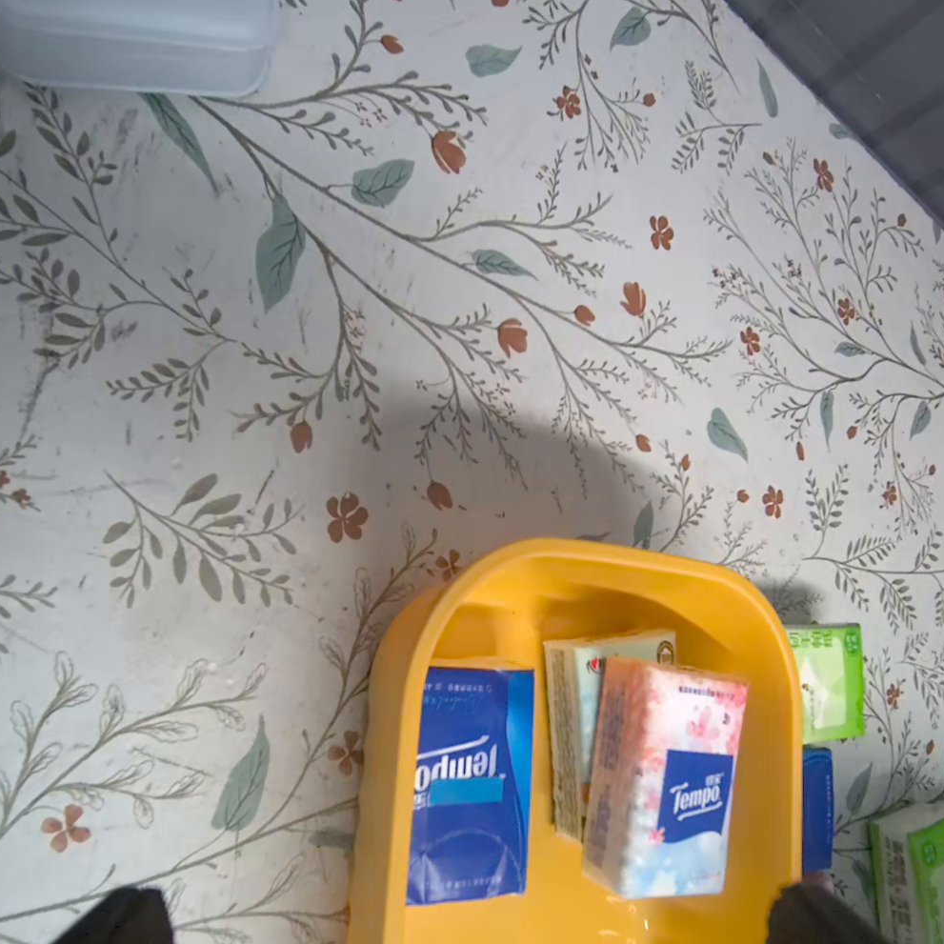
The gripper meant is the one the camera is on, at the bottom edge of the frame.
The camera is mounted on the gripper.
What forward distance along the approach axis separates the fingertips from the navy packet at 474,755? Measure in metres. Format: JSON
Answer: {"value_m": 0.097}
